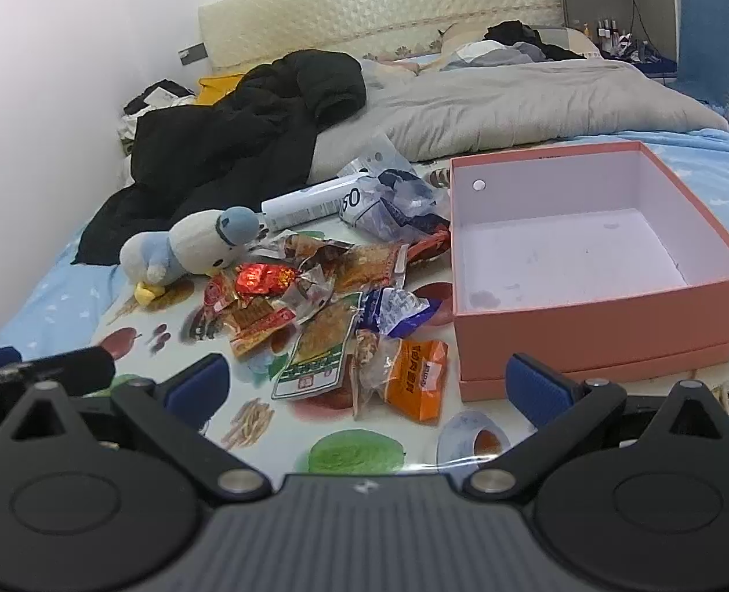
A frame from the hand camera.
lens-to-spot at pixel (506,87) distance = 0.954m
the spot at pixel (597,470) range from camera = 0.056m
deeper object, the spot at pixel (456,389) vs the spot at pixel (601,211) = the spot at pixel (601,211)
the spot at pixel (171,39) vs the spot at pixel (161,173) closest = the spot at pixel (161,173)
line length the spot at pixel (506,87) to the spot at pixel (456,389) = 0.854m
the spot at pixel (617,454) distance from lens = 0.059m
